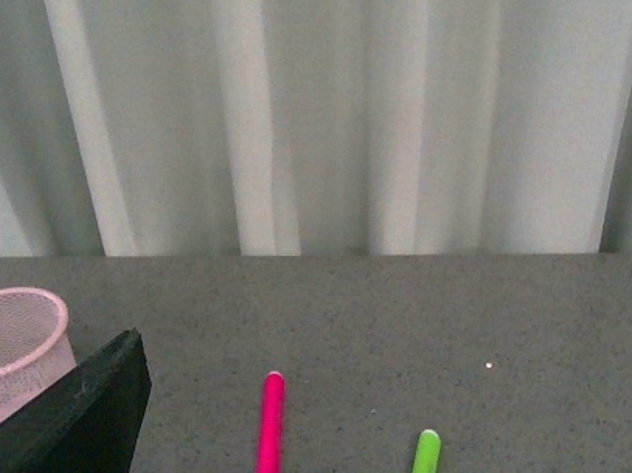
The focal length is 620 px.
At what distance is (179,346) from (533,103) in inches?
15.36

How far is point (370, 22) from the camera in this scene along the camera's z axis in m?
0.551

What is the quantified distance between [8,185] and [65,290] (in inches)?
4.82

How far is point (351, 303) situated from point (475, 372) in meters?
0.135

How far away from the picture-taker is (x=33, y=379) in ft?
1.236

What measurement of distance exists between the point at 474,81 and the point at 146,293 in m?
0.374

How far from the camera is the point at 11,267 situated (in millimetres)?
646

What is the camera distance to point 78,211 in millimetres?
693

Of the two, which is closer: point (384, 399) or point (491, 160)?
point (384, 399)

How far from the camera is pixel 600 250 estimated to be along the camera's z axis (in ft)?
2.209

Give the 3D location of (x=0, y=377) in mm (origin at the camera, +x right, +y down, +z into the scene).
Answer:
(-179, 80, 359)

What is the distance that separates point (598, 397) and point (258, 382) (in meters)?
0.261

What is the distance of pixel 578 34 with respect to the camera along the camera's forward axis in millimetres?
522

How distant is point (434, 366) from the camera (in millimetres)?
498

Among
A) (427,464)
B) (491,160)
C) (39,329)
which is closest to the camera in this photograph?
(427,464)

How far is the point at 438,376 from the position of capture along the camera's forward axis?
49.0 centimetres

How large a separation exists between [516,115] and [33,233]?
513mm

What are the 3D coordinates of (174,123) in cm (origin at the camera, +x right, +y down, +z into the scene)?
(-14.1, -11.4, 61.9)

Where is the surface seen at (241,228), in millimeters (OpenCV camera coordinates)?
(-78, -9, 656)

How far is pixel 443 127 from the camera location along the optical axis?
0.585 metres

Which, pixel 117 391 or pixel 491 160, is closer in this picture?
pixel 117 391

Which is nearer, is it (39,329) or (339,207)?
(39,329)

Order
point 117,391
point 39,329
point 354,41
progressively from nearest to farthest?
point 117,391, point 39,329, point 354,41
